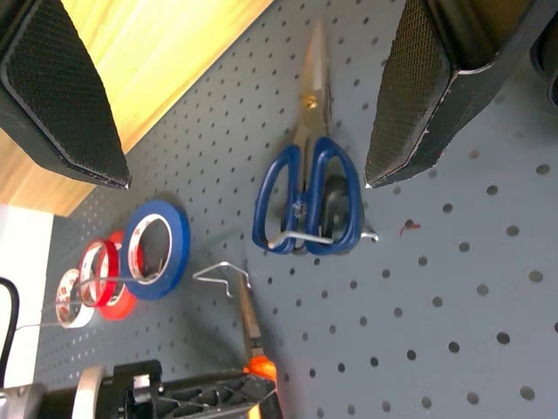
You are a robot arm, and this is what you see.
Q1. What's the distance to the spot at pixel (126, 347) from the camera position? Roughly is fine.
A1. Around 0.40 metres.

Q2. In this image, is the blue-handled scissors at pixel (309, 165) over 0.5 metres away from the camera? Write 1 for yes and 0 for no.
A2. 0

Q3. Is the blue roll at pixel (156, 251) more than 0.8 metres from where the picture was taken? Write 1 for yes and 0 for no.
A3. 0

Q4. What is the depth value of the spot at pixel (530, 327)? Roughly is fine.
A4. Around 0.17 metres.

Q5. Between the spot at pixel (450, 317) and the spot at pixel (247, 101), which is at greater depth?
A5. The spot at pixel (247, 101).

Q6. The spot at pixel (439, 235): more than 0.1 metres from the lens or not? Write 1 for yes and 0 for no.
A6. 1

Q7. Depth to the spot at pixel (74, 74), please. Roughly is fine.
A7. Around 0.08 metres.

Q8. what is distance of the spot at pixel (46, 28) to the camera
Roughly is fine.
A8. Around 0.07 metres.

